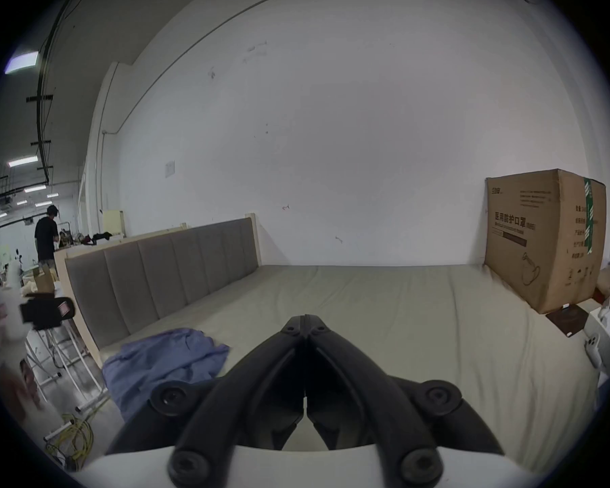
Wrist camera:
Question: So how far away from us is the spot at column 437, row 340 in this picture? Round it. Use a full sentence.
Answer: From the viewpoint of this photo, the spot at column 437, row 340 is 16 inches away.

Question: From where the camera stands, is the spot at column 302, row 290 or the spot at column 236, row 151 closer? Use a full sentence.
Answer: Of the spot at column 302, row 290 and the spot at column 236, row 151, the shallower in depth is the spot at column 302, row 290.

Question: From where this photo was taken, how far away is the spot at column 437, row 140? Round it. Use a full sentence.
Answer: The distance from the camera to the spot at column 437, row 140 is 31 inches.

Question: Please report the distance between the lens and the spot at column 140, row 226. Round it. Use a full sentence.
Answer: Measured from the camera, the spot at column 140, row 226 is 87 inches away.

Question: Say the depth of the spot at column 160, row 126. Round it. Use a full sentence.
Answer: In camera coordinates, the spot at column 160, row 126 has a depth of 64 inches.

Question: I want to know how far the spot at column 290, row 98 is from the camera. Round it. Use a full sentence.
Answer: From the viewpoint of this photo, the spot at column 290, row 98 is 41 inches away.

